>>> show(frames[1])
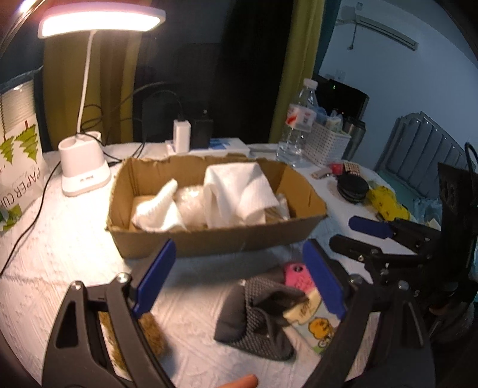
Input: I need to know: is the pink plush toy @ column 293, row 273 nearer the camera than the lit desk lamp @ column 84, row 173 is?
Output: yes
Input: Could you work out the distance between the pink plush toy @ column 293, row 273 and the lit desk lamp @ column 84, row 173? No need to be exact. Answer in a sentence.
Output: It's about 373 millimetres.
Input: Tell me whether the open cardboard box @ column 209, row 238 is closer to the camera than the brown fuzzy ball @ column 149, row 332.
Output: no
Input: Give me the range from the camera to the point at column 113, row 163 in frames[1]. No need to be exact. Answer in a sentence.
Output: It's 304 millimetres away.
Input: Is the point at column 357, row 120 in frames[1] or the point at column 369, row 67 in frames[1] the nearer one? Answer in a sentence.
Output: The point at column 357, row 120 in frames[1] is closer.
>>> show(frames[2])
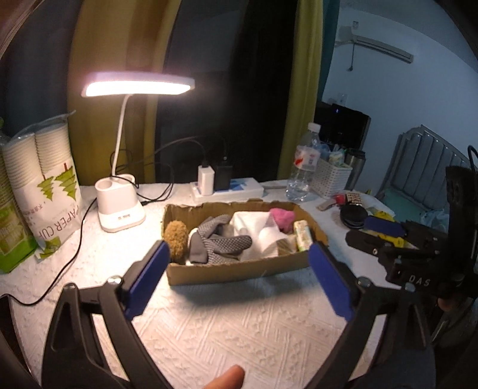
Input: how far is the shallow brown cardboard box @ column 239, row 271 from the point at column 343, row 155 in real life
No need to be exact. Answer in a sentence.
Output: My estimate is 489 millimetres.
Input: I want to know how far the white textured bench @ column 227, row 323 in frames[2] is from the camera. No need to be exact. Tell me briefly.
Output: Approximately 201 millimetres.
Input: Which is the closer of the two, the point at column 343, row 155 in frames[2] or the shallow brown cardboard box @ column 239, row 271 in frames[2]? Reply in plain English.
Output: The shallow brown cardboard box @ column 239, row 271 in frames[2], I think.
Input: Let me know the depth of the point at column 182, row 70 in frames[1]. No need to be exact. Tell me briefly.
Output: 604 millimetres, roughly.
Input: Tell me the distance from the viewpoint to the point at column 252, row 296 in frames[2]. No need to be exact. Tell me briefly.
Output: Close to 246 millimetres.
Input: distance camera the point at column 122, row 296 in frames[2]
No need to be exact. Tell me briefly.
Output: 62 millimetres, roughly.
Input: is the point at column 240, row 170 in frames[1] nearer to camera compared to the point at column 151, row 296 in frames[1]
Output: no
